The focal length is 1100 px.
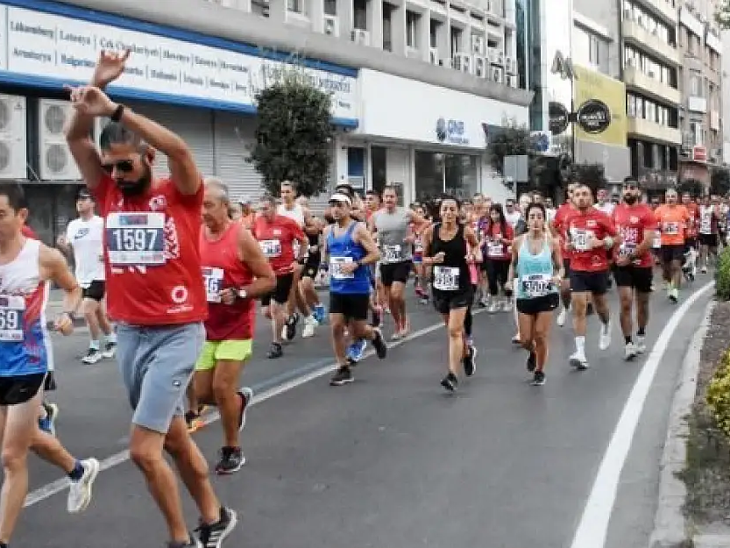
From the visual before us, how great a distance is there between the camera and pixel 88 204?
12.2 m

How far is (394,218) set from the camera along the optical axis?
47.8 ft

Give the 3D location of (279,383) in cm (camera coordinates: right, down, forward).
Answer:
(-83, 106, 1059)

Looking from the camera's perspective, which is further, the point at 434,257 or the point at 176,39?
the point at 176,39

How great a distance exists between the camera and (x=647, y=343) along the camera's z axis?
533 inches

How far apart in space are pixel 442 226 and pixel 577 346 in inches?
85.0

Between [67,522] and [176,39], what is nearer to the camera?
[67,522]

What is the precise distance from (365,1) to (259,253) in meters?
28.8

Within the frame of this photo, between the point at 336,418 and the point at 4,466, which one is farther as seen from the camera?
the point at 336,418

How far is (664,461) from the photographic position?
22.9ft

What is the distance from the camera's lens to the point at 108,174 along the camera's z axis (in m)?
4.86

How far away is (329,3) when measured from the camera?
32617 mm

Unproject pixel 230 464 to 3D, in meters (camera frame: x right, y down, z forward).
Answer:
(-0.85, 1.20, 6.93)

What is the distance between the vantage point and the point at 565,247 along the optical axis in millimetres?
12138

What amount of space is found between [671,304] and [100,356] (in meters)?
10.4

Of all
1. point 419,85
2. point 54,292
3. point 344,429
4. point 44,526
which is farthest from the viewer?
point 419,85

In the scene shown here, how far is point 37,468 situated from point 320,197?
962 inches

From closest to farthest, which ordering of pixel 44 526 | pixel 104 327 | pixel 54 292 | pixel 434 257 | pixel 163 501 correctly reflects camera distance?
1. pixel 163 501
2. pixel 44 526
3. pixel 434 257
4. pixel 104 327
5. pixel 54 292

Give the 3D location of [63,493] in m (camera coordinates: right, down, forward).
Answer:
(-1.78, 1.29, 6.46)

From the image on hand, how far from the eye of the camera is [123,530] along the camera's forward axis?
5688 millimetres

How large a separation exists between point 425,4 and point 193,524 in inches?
1351

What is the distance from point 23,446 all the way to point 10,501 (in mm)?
264

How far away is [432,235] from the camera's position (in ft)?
35.1
